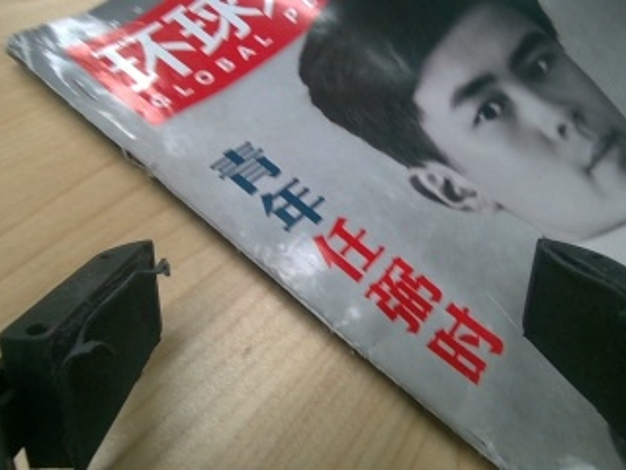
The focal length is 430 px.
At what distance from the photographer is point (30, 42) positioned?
14.5 centimetres

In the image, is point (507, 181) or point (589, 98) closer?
point (507, 181)

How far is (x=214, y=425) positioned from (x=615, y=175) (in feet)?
0.570

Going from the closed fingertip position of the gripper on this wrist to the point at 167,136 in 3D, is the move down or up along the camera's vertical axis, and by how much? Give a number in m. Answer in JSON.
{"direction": "up", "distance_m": 0.039}

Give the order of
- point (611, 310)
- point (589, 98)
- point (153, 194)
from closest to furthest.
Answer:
point (611, 310) → point (153, 194) → point (589, 98)

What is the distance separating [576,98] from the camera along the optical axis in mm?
193

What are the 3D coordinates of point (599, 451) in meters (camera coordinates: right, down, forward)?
(0.072, 0.055, 0.110)

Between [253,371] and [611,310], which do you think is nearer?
[611,310]

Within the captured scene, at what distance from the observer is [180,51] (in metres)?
0.157

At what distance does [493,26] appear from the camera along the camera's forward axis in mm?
208

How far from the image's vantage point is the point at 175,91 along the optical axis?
146 mm

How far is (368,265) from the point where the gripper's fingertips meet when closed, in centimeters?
1.7

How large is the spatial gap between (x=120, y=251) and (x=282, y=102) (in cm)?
9.5

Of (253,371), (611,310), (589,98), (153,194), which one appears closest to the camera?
(611,310)

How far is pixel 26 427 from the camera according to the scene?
5.7cm

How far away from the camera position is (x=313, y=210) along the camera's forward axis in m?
0.132

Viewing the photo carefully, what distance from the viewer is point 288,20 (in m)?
0.182

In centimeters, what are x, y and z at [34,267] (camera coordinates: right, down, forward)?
(-7.5, 0.9, 11.0)

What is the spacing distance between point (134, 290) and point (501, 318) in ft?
0.336

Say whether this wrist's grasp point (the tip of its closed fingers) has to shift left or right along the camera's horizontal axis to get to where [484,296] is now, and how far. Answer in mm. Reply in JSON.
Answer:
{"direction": "right", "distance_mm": 46}

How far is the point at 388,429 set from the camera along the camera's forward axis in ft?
0.344

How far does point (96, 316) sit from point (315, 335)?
0.062 metres

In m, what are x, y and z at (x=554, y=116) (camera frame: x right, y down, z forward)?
(0.102, -0.050, 0.184)

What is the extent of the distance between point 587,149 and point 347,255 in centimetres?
12.0

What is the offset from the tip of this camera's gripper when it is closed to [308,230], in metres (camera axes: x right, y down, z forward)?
(-0.007, -0.009, 0.014)

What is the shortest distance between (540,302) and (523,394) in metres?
0.041
